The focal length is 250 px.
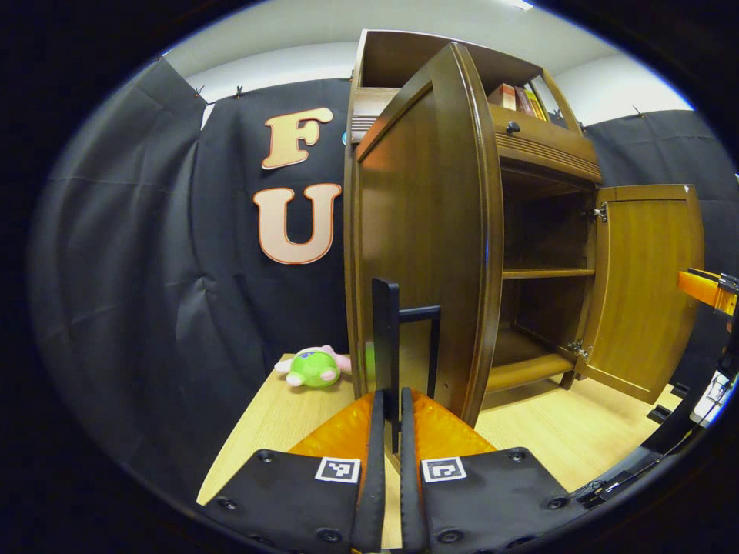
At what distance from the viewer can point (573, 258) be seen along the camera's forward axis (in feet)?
1.454

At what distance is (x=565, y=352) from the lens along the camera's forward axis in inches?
17.52

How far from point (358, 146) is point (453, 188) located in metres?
0.236

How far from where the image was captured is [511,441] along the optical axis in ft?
1.061

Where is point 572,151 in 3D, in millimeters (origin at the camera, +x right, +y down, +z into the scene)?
(405, -298, 308)

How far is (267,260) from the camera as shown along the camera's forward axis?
0.796 meters

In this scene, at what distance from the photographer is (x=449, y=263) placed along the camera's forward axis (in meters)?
0.149

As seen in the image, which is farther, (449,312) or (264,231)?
(264,231)

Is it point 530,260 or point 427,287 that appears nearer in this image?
point 427,287

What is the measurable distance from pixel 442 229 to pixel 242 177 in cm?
87.6

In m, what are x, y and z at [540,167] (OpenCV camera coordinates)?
(0.305, -0.232, 0.327)

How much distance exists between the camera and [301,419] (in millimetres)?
460

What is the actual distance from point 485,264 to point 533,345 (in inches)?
24.14

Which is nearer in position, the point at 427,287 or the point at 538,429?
the point at 427,287

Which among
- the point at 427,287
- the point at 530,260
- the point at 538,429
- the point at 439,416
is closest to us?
the point at 439,416

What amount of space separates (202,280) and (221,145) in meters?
0.614

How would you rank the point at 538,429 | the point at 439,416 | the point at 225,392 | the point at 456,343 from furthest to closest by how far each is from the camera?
the point at 225,392
the point at 538,429
the point at 456,343
the point at 439,416

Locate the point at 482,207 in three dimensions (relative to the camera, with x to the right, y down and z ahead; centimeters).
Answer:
(6.1, -4.4, 11.9)

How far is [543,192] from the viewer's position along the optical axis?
1.512ft

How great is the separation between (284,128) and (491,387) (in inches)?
43.46

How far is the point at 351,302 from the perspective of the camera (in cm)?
35.2

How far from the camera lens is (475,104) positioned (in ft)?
0.350

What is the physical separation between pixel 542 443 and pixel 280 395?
0.633 m
